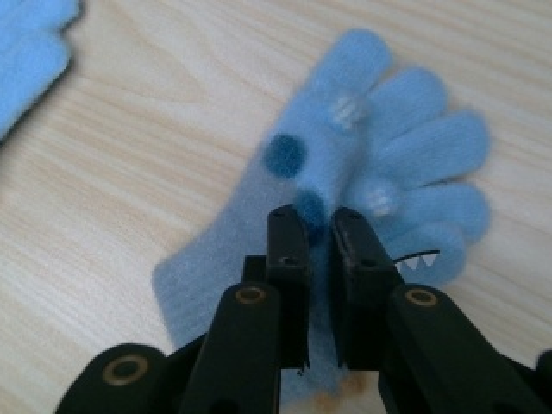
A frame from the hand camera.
**Question:** Less than 4.6 cm from the camera: is that where the surface at (338, 194) is?
**Answer:** No.

**Question:** quick q: the surface at (43, 37) farther from cam than the surface at (309, 213)?
**Answer:** Yes.

**Question:** How much is the distance from the surface at (31, 345) to the surface at (445, 144)?
**Answer:** About 15.6 cm, straight-line.

**Question:** Does the surface at (445, 144) or the surface at (149, 211) sit farther from the camera?
**Answer:** That's the surface at (149, 211).

**Question:** Tell which is farther away: the surface at (459, 119) or the surface at (31, 345).
**Answer:** The surface at (31, 345) lies farther out.

